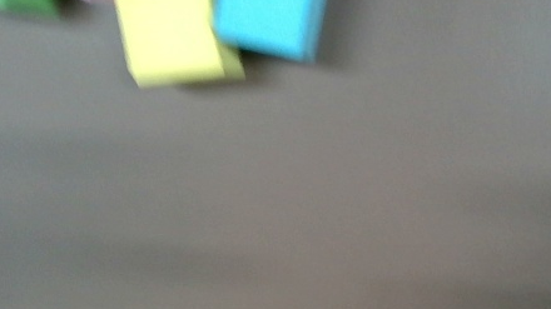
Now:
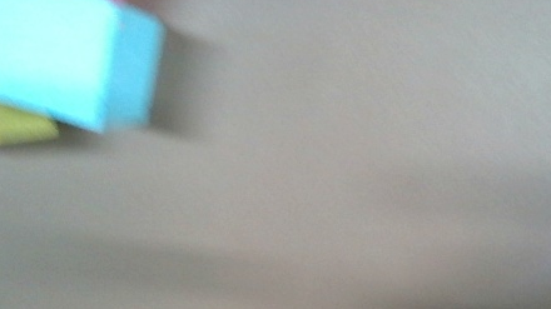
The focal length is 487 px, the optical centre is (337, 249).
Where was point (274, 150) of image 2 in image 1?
[418, 77]
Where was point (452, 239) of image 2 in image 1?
out of view
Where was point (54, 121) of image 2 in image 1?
[244, 64]
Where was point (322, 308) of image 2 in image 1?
[455, 213]
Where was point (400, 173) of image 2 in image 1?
[523, 90]
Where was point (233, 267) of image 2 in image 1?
[382, 179]
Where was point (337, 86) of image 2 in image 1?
[471, 19]
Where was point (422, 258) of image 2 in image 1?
[543, 165]
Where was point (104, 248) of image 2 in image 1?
[277, 168]
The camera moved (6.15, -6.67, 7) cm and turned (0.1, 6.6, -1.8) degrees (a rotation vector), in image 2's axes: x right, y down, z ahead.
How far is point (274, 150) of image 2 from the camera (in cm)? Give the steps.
Same point in image 1: (418, 77)
Lens distortion: small
Corrected for the turn = (418, 77) rotated by (-0.1, -6.6, 1.8) degrees = (366, 82)
Disparity in x = 366 - 274 = 92 px
Pixels from centre = 366 - 337 = 29 px
Depth = (focal length * move right - pixels from centre * move ahead) / disparity = (487 * 6.15 - 29 * 7) / 92 = (2995.05 - 203) / 92 = 2792.05 / 92 = 30.3 cm
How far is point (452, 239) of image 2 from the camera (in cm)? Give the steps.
Same point in image 1: out of view, so can't triangulate
Depth ~ 32.0 cm
